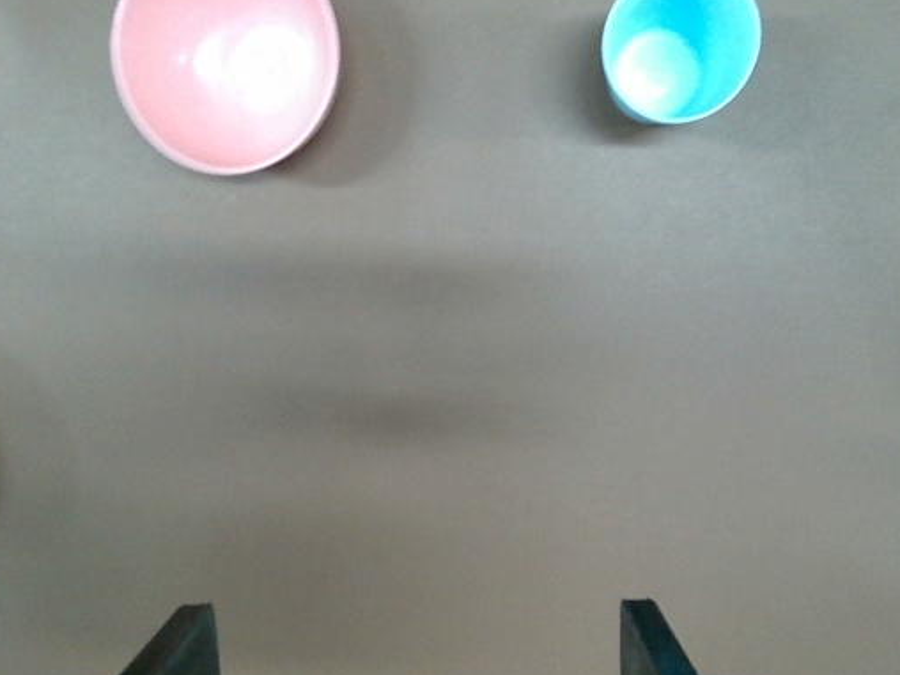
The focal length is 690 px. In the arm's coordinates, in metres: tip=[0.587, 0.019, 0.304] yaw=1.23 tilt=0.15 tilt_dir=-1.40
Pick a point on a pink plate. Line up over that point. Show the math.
Pink plate: at (224, 25)
Spot straight below the gripper: (506, 363)
Offset right in the image ≈ -0.176 m
Offset up in the image ≈ 0.217 m
Image right, in the arm's axes = (cos(yaw), sin(yaw)) = (cos(1.23), sin(1.23)) = (0.334, 0.942)
Image up, in the arm's axes = (-sin(yaw), cos(yaw)) = (-0.942, 0.334)
Move = offset right · image right + offset up · image up = -0.176 · (0.334, 0.942) + 0.217 · (-0.942, 0.334) = (-0.263, -0.093) m
Goal = tip + move = (0.587, 0.019) + (-0.263, -0.093) = (0.324, -0.074) m
Distance to move = √((-0.263)² + (-0.093)²) = 0.279 m
Lined up already (within 0.02 m)? 0.279 ≥ 0.02, so no
